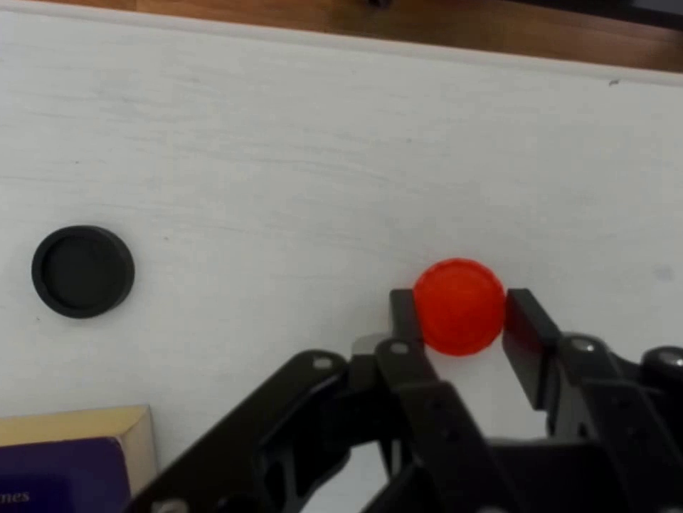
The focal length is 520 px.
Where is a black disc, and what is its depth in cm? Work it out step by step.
Pixel: (82, 271)
Endpoints: (83, 225), (83, 318)
Span in the image = 318 - 225 = 93 px
True span ≈ 3.2 cm
Distance from the camera = focal length × true span / span in the image = 520 × 3.2 / 93 = 17.9 cm
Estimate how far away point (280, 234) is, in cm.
18.3
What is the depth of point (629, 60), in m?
0.799
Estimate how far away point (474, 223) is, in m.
0.184
